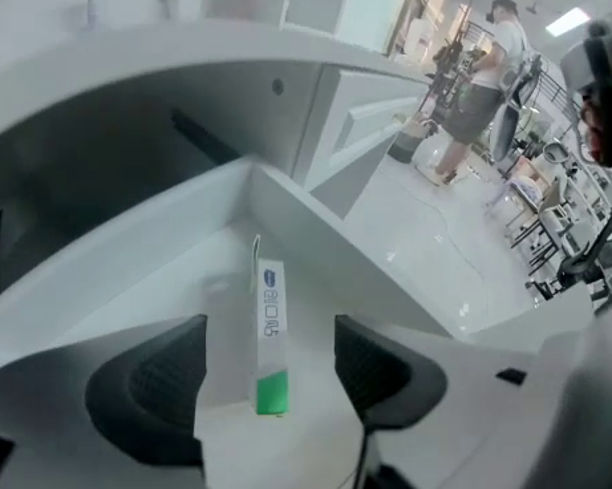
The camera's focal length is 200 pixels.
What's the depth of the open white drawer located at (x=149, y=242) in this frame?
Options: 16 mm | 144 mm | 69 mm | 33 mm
144 mm
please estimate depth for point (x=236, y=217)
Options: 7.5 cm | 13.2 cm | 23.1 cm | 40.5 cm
23.1 cm
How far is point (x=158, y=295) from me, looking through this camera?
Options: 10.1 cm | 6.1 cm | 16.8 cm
16.8 cm
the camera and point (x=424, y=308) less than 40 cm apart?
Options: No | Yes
Yes
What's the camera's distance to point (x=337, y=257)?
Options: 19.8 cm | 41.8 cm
19.8 cm
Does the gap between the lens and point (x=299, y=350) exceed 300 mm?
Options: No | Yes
No
